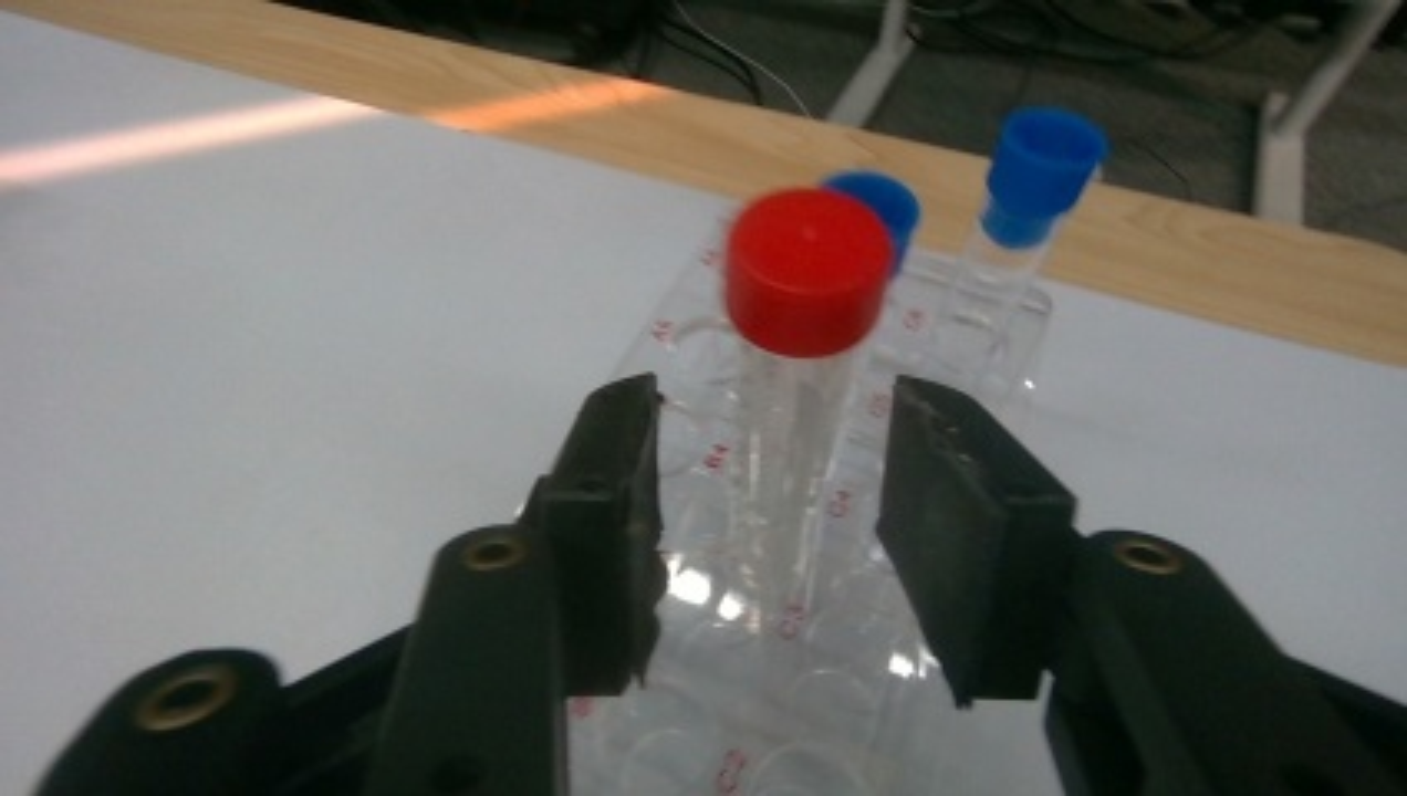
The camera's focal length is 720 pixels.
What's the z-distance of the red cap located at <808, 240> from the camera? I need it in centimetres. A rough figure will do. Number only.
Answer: 9
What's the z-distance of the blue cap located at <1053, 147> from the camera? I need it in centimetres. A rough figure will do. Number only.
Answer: 11
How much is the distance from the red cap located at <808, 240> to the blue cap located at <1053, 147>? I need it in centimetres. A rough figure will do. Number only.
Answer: 6
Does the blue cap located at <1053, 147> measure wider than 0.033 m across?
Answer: nope
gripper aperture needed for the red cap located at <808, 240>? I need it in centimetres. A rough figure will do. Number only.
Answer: 2
